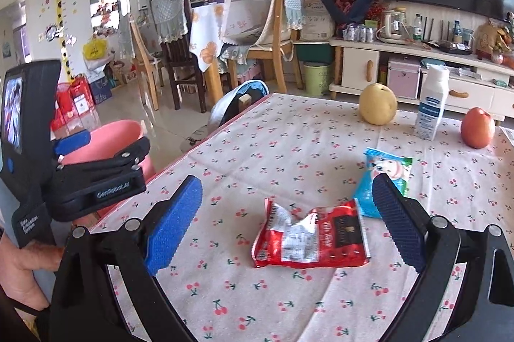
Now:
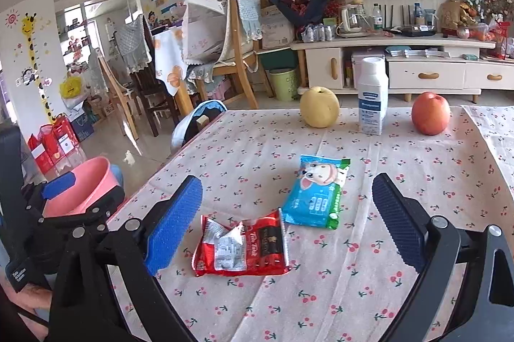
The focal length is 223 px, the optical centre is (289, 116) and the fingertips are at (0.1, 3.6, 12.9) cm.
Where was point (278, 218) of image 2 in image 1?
[355, 207]
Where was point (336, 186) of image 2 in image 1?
[403, 182]
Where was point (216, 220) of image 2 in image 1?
[280, 205]
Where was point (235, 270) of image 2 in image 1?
[305, 262]
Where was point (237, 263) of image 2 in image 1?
[308, 254]
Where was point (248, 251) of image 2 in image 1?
[321, 241]
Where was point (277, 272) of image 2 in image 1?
[355, 263]
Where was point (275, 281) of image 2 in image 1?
[347, 274]
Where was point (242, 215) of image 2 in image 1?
[306, 202]
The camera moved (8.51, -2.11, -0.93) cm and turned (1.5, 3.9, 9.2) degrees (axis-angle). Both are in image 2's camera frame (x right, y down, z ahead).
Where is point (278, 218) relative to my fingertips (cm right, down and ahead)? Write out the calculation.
In image 1: (355, 207)
Lens distortion: too large to triangulate
Depth by eye ≈ 23.6 cm
Right of the camera ≈ -1.2 cm
Down from the camera ≈ 11.6 cm
Offset = (right, down, depth) − fingertips = (-1.2, 11.6, 23.6) − (0.1, 3.6, 12.9) = (-1.3, 8.0, 10.7) cm
If I closed now, would that point be between the fingertips? no
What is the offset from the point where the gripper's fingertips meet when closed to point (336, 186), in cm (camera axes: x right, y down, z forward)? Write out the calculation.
In image 1: (403, 182)
Lens distortion: too large to triangulate
Depth by eye ≈ 27.6 cm
Right of the camera ≈ 6.1 cm
Down from the camera ≈ 9.1 cm
Offset = (right, down, depth) − fingertips = (6.1, 9.1, 27.6) − (0.1, 3.6, 12.9) = (6.0, 5.5, 14.7) cm
If I closed now, would that point be between the fingertips? no
